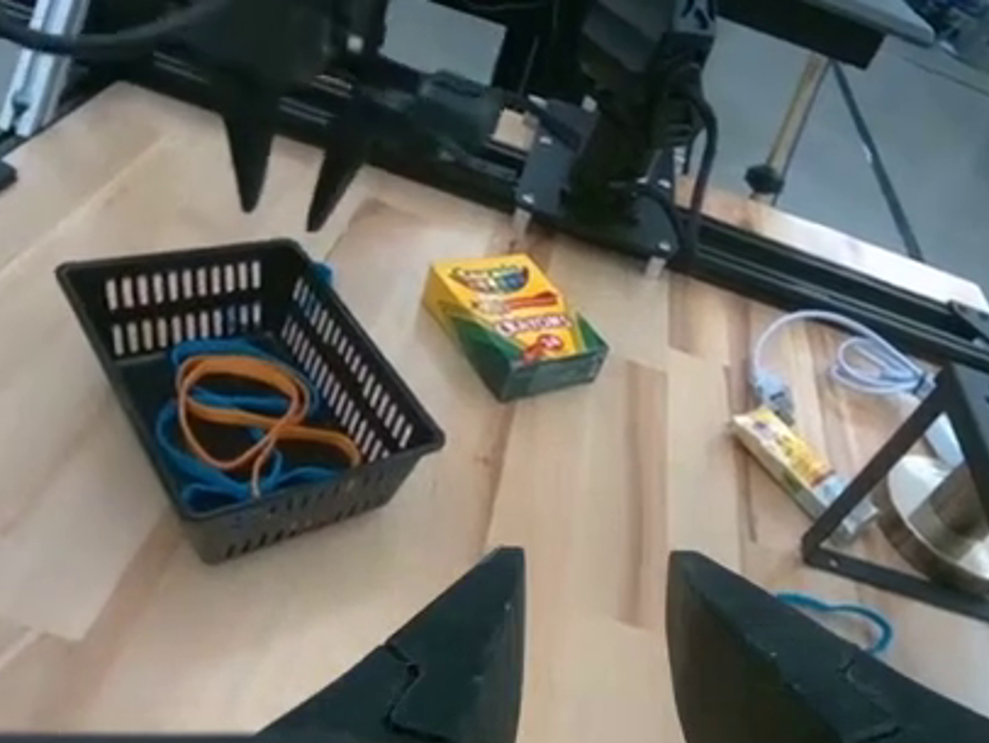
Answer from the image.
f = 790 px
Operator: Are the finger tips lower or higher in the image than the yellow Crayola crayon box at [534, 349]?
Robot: The finger tips are lower in the image.
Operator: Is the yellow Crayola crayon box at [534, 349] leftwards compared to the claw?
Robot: yes
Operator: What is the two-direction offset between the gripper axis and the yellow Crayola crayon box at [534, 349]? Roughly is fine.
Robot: Aligning the claw with the yellow Crayola crayon box at [534, 349] in the gripper's own frame takes 1 centimeter to the left and 5 centimeters down.
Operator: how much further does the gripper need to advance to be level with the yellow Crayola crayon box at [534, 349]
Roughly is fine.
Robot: The approach-axis offset between the TCP and the yellow Crayola crayon box at [534, 349] is 34 centimeters.
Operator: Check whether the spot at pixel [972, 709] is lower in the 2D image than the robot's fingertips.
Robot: Yes.
